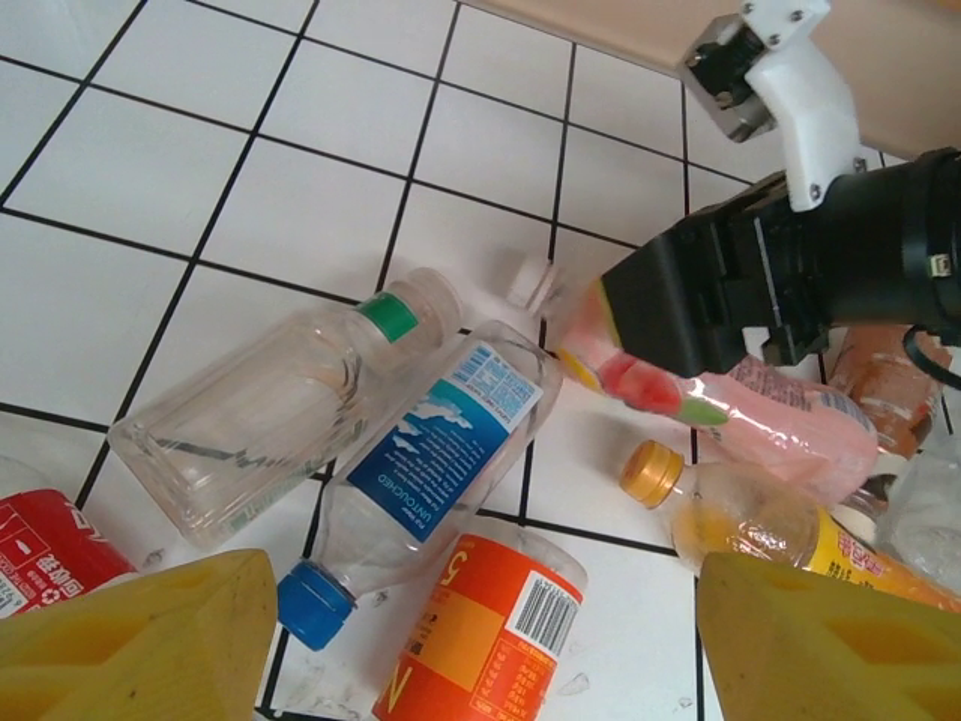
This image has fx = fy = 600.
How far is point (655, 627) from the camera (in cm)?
29.6
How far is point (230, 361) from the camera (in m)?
0.245
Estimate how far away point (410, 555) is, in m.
0.233
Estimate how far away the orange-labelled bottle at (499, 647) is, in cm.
22.8
